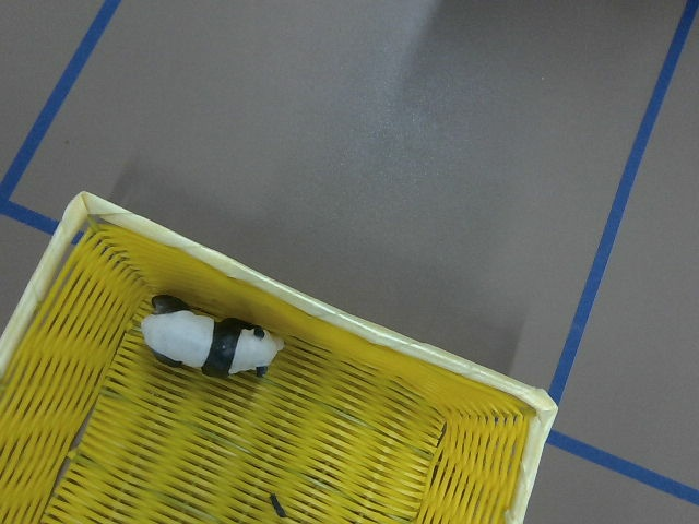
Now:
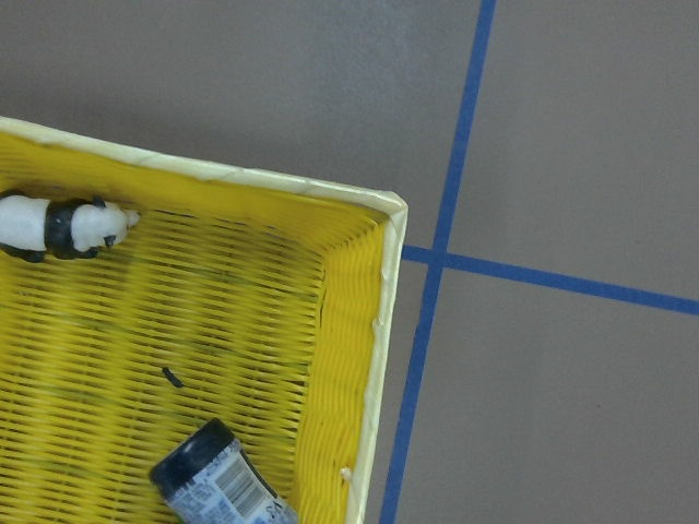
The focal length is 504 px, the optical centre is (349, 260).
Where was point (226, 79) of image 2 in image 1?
[379, 224]
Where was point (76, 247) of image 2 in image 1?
[230, 371]
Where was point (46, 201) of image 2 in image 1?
[211, 320]
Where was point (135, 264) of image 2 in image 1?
[264, 385]
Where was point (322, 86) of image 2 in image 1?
[465, 249]
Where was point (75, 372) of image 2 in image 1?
[185, 481]
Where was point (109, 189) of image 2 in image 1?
[264, 316]
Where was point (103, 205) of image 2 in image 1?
[262, 335]
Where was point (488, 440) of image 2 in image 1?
out of view
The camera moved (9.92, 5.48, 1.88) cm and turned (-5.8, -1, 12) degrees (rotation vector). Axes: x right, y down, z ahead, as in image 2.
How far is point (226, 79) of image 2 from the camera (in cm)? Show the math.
In image 1: (379, 224)
Lens distortion: small
With the camera's turn undone = (379, 224) rotated by (5.8, 1, -12) degrees = (375, 166)
Disparity in x = 375 - 226 = 149 px
Pixels from centre = 375 - 349 = 26 px
Depth = (focal length × move right - pixels from centre × move ahead) / disparity = (504 × 9.92 - 26 × 1.88) / 149 = (4999.68 - 48.88) / 149 = 4950.8 / 149 = 33.2 cm
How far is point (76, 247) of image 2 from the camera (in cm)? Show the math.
In image 1: (230, 371)
Lens distortion: small
With the camera's turn undone = (230, 371) rotated by (5.8, 1, -12) degrees = (261, 339)
Disparity in x = 261 - 76 = 185 px
Pixels from centre = 261 - 349 = -88 px
Depth = (focal length × move right - pixels from centre × move ahead) / disparity = (504 × 9.92 - (-88) × 1.88) / 185 = (4999.68 - (-165.44)) / 185 = 5165.12 / 185 = 27.9 cm
